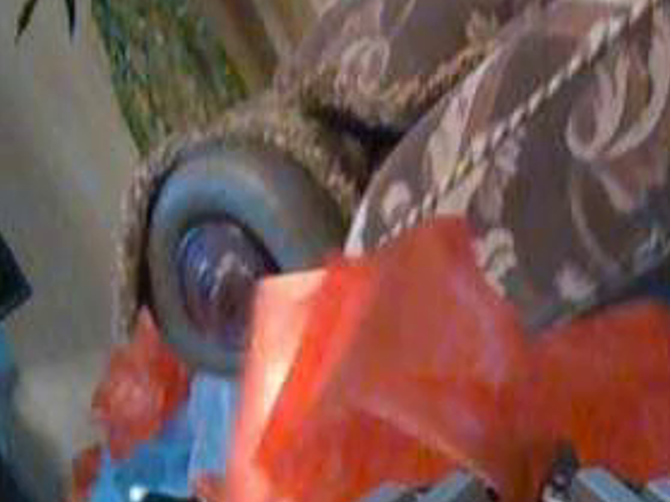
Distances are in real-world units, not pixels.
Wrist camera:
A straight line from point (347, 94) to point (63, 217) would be 180cm long.
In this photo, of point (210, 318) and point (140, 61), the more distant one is point (140, 61).
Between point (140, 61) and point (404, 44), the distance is 136cm.
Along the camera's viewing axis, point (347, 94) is 99cm out.
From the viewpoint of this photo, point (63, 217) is 258cm away.
